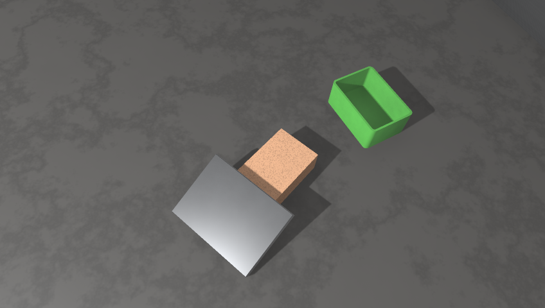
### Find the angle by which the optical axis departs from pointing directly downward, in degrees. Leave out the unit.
31

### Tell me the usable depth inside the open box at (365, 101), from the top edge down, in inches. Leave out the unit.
1.7

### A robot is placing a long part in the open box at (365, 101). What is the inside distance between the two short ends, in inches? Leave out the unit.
3.9

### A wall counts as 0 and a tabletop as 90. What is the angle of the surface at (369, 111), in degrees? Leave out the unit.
90

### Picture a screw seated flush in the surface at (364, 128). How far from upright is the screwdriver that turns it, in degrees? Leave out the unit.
89

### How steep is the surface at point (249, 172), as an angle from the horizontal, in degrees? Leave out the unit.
0

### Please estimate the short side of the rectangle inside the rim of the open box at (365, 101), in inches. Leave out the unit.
2.7

